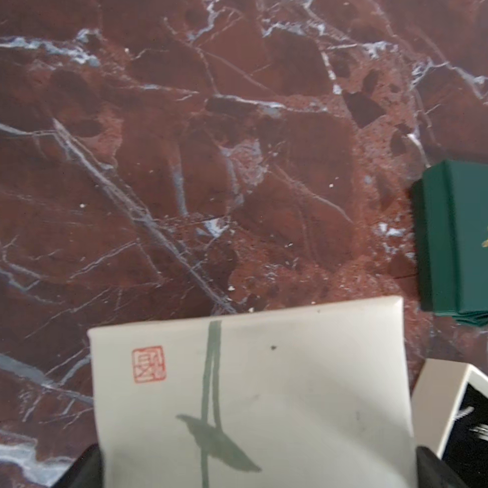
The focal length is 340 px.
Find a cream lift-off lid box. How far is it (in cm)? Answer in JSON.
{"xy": [251, 412], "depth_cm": 8.8}
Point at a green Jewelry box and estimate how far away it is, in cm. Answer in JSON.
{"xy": [487, 254], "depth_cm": 19.5}
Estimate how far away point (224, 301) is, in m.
0.182
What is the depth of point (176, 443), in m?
0.088
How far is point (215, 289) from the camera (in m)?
0.181
